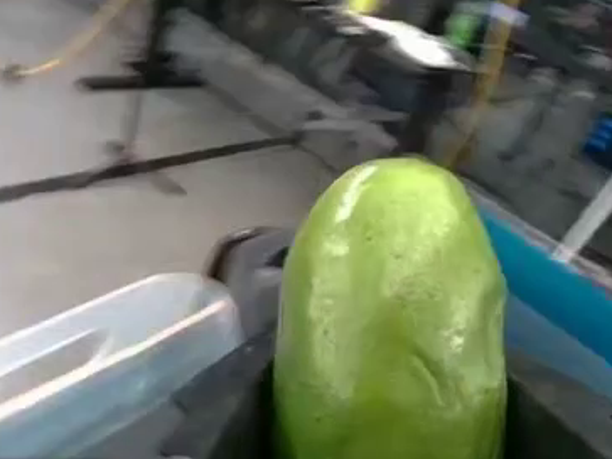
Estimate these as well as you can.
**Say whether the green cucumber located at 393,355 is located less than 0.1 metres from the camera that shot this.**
Yes

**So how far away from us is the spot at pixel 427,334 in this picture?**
0.07 metres

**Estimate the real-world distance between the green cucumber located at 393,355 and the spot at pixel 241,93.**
3.31 metres

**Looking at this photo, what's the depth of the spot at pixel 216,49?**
3.63 metres

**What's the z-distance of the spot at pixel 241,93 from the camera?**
3.26 metres

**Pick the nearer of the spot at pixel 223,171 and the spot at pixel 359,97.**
The spot at pixel 223,171

